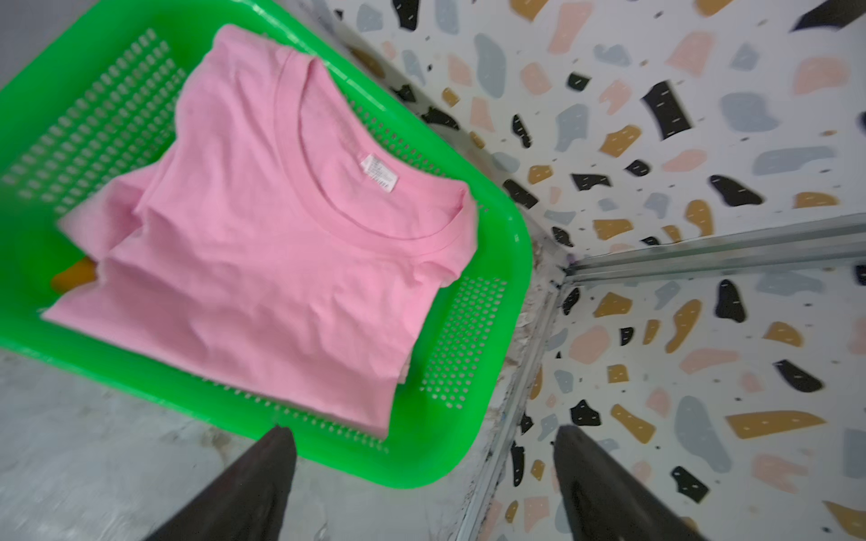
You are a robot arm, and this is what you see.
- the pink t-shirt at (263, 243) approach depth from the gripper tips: 6.6 inches
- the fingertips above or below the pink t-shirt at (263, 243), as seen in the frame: below
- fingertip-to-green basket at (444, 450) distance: 7.5 inches
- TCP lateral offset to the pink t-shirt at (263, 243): left 5.3 inches
